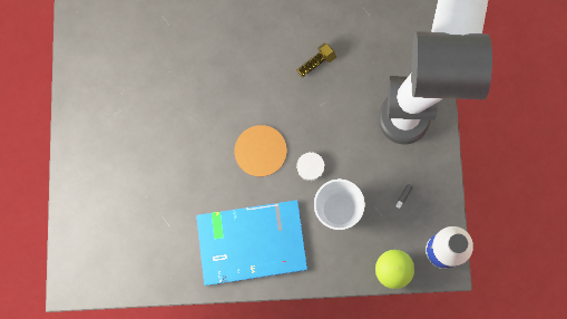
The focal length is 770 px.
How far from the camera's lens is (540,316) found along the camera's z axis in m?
2.092

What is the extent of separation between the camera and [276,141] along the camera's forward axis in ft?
4.502

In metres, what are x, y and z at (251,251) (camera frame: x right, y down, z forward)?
(-0.055, 0.158, 1.331)

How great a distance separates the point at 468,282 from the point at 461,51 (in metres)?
0.649

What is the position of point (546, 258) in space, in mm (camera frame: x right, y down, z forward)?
(741, 279, 2119)

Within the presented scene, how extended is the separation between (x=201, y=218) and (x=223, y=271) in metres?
0.100

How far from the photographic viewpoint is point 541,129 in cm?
218.6

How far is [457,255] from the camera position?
118.1cm

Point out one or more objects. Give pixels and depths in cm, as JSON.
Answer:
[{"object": "coaster", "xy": [260, 151], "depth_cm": 137.1}, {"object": "cap", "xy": [311, 166], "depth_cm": 134.6}, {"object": "book", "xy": [251, 242], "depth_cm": 133.4}, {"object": "cup", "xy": [339, 204], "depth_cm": 134.4}]

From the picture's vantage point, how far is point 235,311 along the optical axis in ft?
7.060

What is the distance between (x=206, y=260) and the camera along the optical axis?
52.49 inches

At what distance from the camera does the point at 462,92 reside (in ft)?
2.542

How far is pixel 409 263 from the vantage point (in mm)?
1270

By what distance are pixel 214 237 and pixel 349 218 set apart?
235 millimetres

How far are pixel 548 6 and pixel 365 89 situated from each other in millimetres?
1137
